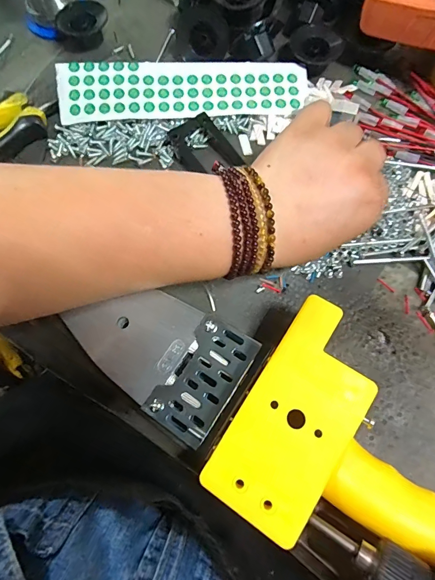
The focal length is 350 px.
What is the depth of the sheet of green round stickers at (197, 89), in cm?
31.1
